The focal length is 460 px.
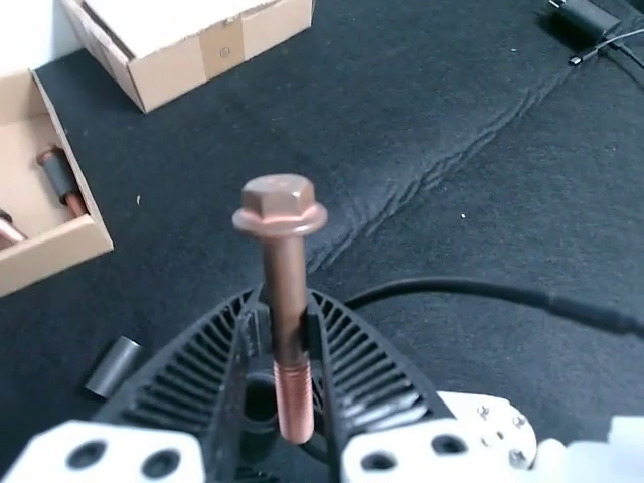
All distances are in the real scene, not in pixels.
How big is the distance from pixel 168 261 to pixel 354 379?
0.232 meters

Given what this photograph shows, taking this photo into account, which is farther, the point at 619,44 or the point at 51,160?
the point at 619,44

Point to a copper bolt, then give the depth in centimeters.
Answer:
(283, 253), 10.8 centimeters

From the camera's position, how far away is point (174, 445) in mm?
72

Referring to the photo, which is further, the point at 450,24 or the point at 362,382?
the point at 450,24

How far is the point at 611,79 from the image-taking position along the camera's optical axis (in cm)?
41.5

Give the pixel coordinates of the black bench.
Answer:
(453,121)

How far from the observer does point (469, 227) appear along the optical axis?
0.329 meters

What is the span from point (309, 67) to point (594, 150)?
24.3 cm

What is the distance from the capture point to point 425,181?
1.129ft

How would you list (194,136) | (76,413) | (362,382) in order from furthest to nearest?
1. (194,136)
2. (76,413)
3. (362,382)

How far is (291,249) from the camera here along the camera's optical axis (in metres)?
0.108

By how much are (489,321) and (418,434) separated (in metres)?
0.240

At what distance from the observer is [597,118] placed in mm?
391

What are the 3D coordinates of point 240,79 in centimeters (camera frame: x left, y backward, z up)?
(5.8, -37.1, 12.5)

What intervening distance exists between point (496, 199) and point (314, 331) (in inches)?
10.69

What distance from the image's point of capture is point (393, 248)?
0.316 meters

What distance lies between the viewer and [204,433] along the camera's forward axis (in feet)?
0.263

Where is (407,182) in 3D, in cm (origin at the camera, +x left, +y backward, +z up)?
(-7.1, -34.2, 3.9)
